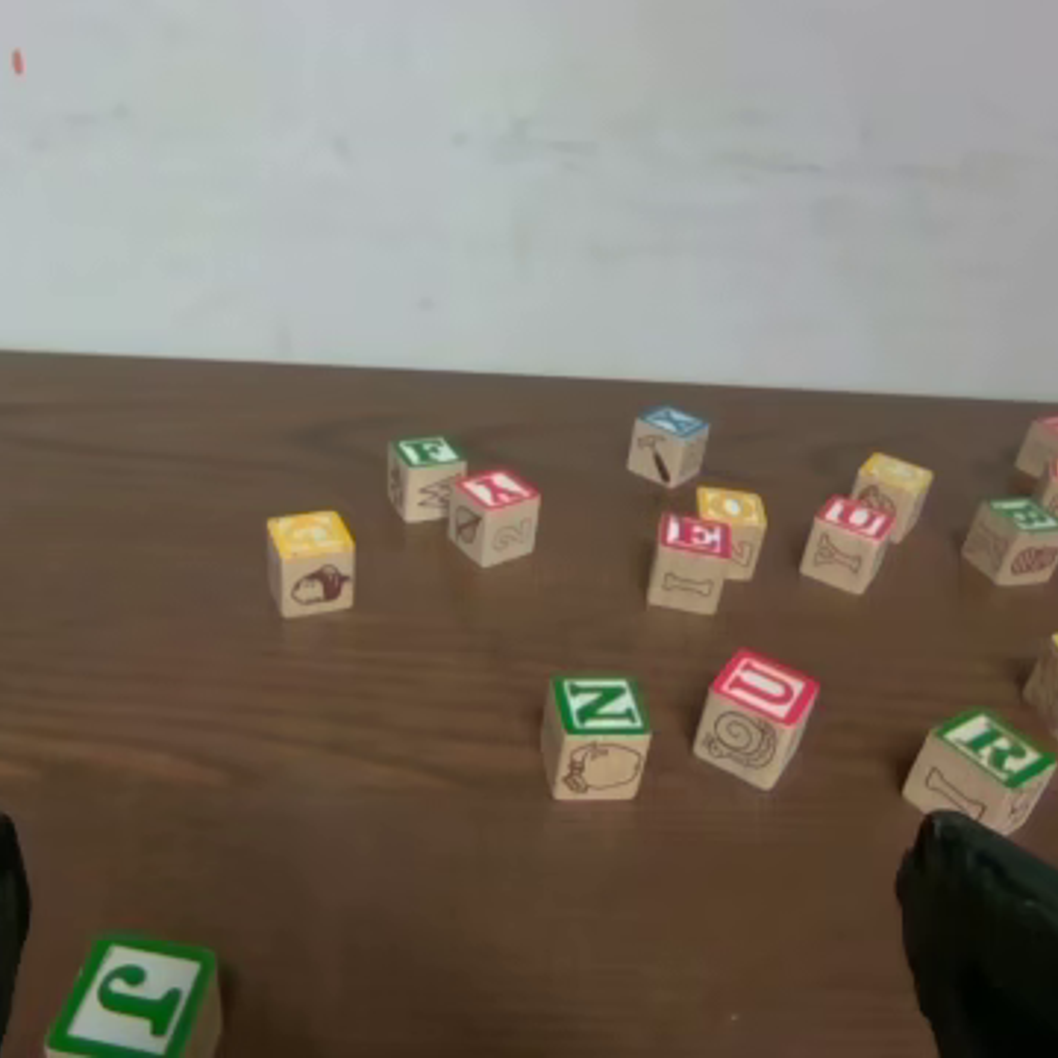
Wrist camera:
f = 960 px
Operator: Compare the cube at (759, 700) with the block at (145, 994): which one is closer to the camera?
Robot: the block
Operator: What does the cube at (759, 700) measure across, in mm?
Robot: 32 mm
